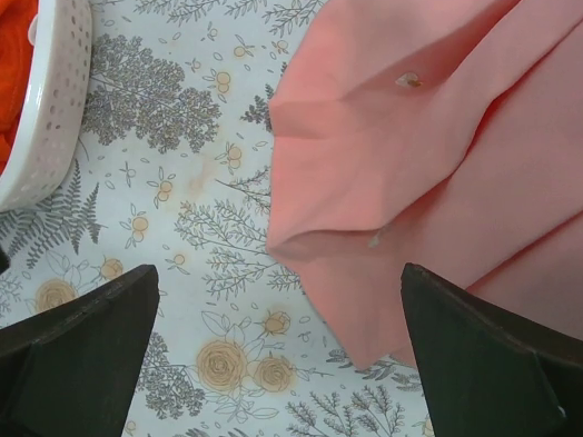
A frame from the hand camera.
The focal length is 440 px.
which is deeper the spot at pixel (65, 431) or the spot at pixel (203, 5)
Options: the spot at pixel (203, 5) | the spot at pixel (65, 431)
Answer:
the spot at pixel (203, 5)
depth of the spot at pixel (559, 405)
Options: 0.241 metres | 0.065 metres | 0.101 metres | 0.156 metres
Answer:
0.065 metres
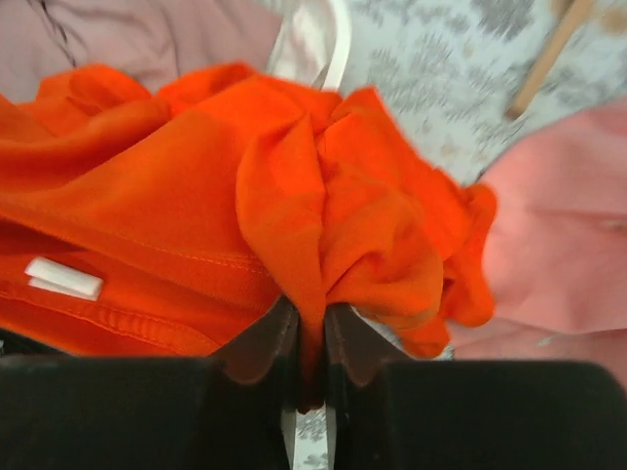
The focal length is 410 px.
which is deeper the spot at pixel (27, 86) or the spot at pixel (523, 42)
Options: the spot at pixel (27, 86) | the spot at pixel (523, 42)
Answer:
the spot at pixel (523, 42)
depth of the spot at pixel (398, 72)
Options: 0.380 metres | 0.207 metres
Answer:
0.380 metres
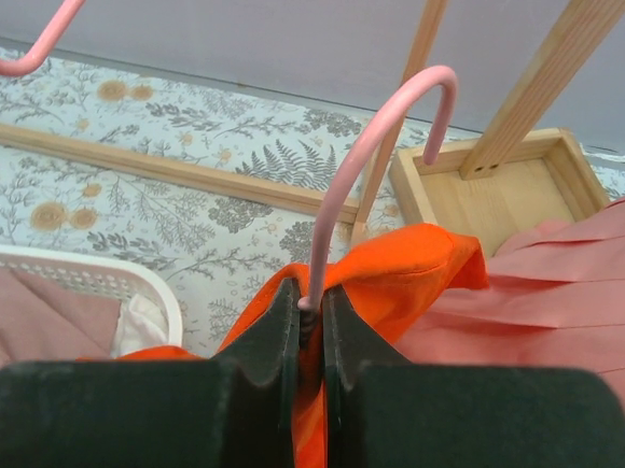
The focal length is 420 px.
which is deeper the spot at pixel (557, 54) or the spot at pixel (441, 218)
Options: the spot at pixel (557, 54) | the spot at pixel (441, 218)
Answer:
the spot at pixel (441, 218)
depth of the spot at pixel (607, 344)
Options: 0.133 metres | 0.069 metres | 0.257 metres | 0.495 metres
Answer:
0.257 metres
